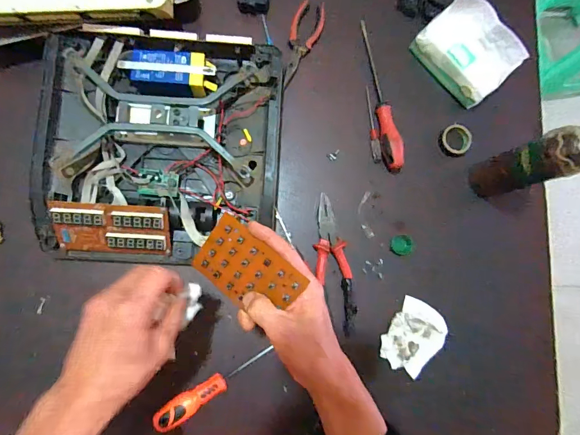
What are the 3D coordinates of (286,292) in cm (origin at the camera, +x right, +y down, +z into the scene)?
(-0.3, 7.3, 35.8)

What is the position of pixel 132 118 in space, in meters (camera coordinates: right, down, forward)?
(-0.215, -0.135, 0.504)

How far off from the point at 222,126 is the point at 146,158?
0.121 m

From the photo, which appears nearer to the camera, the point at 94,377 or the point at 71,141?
the point at 94,377

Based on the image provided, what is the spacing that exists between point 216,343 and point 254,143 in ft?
0.982

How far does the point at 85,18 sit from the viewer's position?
0.508 metres

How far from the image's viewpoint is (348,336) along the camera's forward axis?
55.3 cm

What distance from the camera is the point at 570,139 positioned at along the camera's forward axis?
0.418m

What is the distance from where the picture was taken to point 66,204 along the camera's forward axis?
0.479 metres

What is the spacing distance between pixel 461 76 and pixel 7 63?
0.676 meters

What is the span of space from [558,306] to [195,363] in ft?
5.084

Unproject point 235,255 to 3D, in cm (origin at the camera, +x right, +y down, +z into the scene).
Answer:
(-5.5, 3.8, 37.2)

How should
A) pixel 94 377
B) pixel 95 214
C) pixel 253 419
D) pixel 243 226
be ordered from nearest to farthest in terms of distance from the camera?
pixel 94 377, pixel 243 226, pixel 95 214, pixel 253 419

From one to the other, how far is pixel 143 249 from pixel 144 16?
328mm

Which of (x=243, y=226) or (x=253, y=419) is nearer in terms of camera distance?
(x=243, y=226)

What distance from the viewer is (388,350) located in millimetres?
546

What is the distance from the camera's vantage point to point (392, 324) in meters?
0.552

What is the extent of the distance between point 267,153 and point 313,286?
231mm

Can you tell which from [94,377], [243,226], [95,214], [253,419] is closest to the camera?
[94,377]

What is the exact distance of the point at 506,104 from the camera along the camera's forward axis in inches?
22.88

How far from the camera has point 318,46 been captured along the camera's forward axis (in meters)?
0.606

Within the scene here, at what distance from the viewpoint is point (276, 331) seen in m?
0.333
